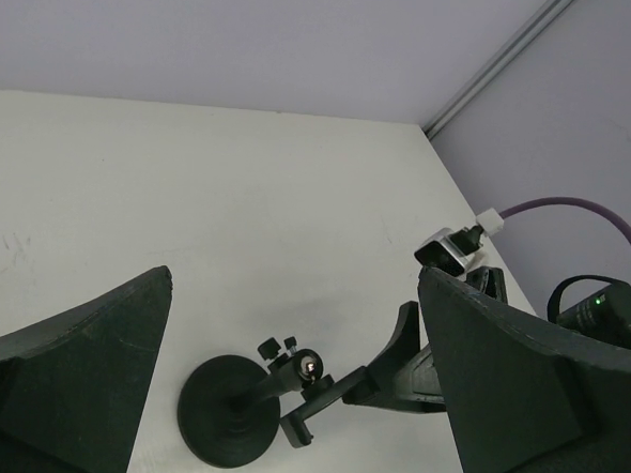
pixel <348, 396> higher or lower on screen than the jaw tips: lower
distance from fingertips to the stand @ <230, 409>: 33.6 centimetres
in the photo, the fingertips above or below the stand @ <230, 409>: above
